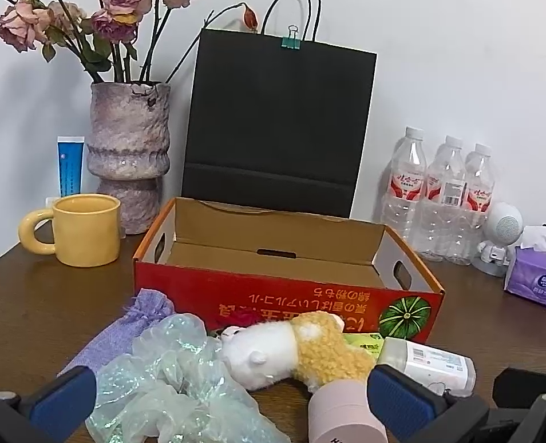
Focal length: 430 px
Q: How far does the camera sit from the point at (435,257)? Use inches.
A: 29.9 inches
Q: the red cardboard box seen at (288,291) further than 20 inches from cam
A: no
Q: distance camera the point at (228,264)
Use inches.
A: 23.2 inches
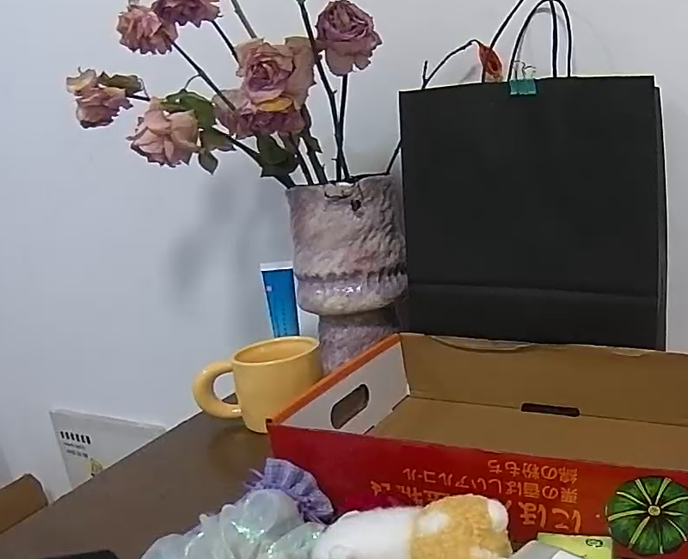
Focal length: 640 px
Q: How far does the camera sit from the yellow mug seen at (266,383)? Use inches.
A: 24.7 inches
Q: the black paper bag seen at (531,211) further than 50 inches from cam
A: no
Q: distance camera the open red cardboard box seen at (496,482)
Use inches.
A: 15.2 inches
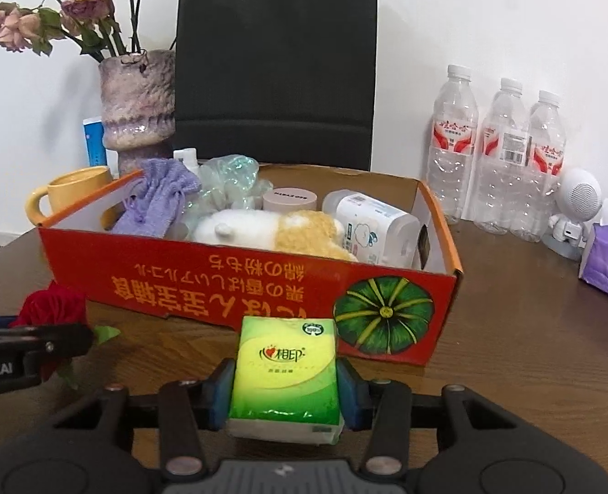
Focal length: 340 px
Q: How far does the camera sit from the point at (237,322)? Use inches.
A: 8.7 inches
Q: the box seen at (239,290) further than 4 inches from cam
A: yes
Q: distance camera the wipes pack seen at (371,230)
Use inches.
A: 10.8 inches
